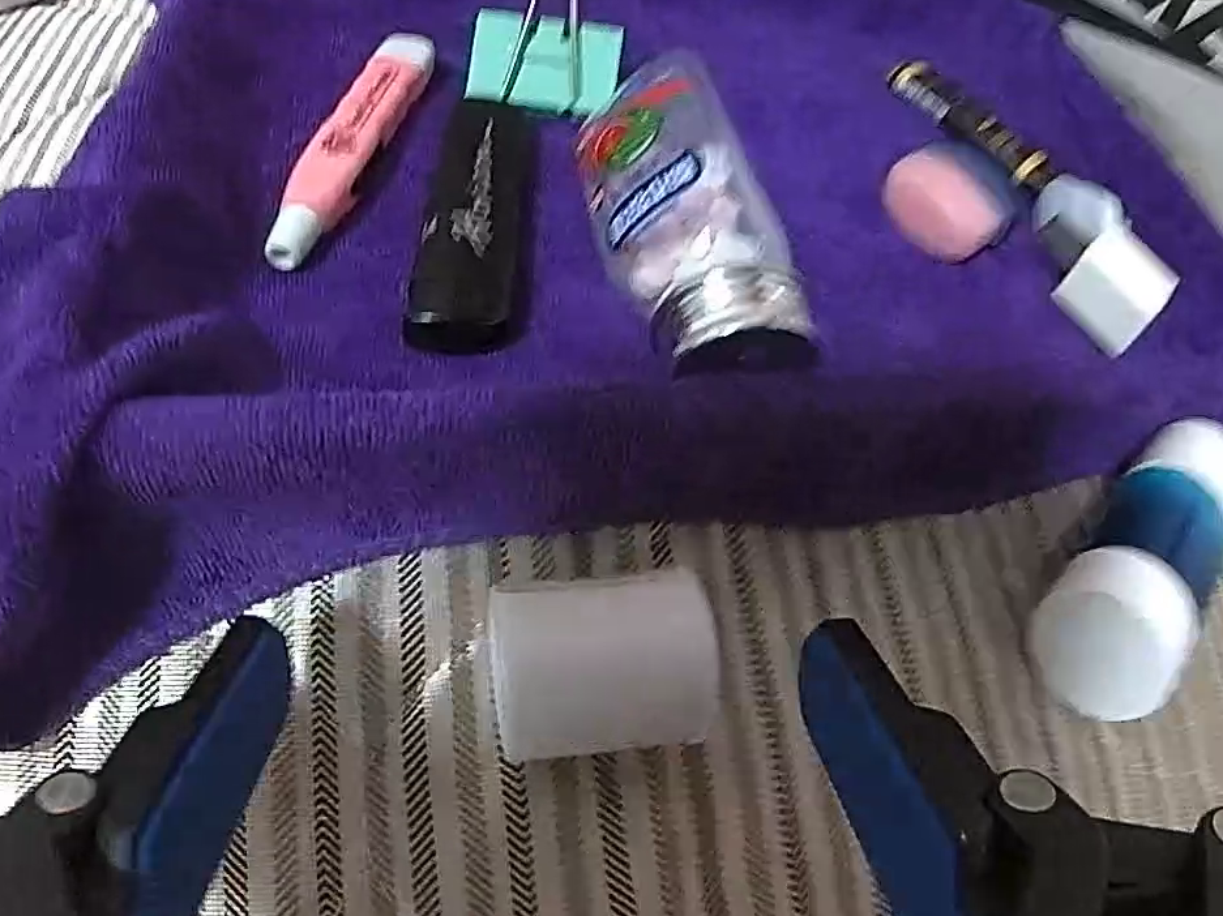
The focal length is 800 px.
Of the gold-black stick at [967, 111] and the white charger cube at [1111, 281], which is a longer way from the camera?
the gold-black stick
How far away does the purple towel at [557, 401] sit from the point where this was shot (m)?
0.122 metres
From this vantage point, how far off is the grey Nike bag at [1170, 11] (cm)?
23.0 centimetres
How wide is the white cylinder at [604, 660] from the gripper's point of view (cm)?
3.6 centimetres
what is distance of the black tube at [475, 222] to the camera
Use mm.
171 millimetres
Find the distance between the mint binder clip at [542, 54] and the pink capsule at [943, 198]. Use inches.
4.7 inches
